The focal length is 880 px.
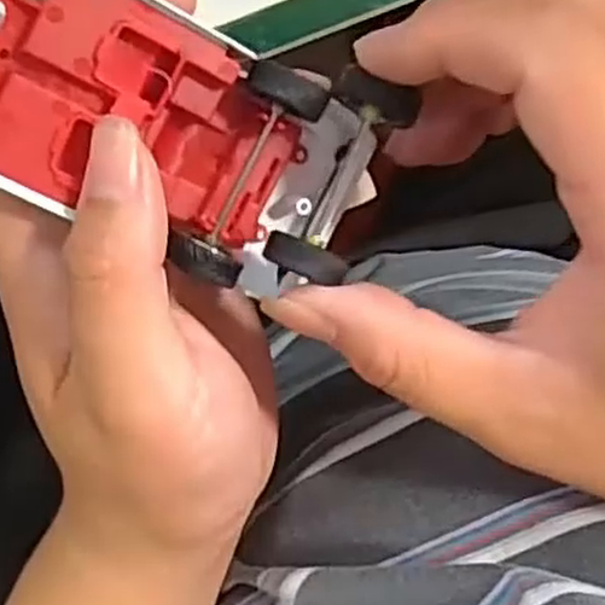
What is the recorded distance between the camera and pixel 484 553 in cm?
25.1

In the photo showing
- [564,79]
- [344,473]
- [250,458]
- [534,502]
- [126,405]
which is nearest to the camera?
[564,79]

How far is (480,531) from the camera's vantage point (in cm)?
25.6

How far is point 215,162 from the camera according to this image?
219mm

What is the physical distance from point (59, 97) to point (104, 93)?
1.0 cm

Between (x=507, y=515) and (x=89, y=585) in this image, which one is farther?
(x=507, y=515)

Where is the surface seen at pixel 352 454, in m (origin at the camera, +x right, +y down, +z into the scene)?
(0.015, 0.048, 0.284)

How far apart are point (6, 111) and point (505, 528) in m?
0.17

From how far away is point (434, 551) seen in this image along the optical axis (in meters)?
0.26

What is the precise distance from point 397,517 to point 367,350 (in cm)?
8.4

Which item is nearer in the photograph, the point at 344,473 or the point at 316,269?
the point at 316,269

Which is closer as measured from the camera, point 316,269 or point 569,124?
point 569,124

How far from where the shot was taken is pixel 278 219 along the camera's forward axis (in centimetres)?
23.5

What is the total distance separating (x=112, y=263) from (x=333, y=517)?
0.12m

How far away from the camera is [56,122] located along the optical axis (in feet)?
0.62

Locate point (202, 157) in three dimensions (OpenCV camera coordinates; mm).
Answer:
(-25, -36, 218)

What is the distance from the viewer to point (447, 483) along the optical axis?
0.878 ft

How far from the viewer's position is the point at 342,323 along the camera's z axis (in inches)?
7.92

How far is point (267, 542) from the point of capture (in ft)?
0.91

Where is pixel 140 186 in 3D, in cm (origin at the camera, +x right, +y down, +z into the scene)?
(-3.5, -2.5, 18.6)

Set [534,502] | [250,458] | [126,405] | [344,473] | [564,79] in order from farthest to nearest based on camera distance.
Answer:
1. [344,473]
2. [534,502]
3. [250,458]
4. [126,405]
5. [564,79]

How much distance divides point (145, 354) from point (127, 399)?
0.01 metres

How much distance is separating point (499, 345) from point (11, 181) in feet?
0.37
